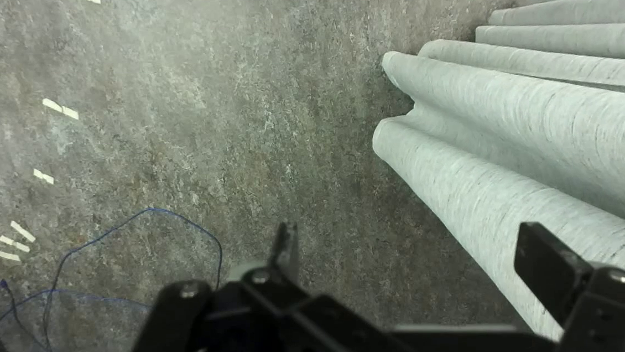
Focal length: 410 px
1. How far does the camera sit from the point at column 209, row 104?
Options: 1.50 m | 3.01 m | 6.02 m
1.50 m
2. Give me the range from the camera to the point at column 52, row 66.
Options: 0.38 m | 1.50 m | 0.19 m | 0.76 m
1.50 m
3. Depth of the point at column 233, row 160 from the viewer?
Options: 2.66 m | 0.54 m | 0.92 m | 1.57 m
1.57 m
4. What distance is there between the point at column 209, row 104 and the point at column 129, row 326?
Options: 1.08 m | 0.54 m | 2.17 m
1.08 m
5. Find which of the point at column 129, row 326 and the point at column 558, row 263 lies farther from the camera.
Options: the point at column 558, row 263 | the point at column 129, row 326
the point at column 129, row 326
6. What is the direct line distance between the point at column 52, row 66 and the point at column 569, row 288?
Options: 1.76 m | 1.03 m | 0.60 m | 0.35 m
1.76 m
